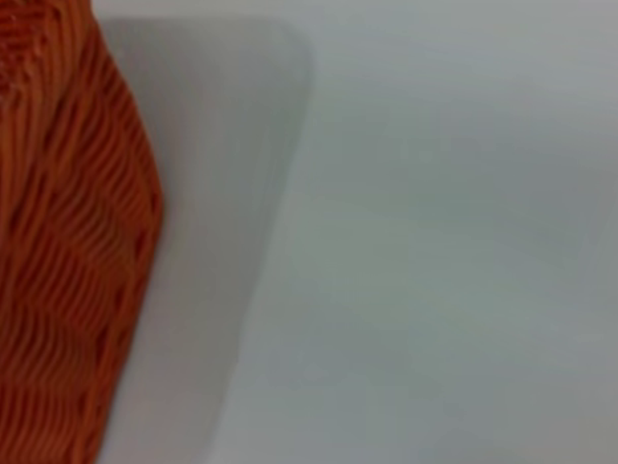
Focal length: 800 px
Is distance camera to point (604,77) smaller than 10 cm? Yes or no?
no

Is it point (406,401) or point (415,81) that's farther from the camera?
point (415,81)

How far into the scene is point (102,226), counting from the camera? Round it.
26 cm

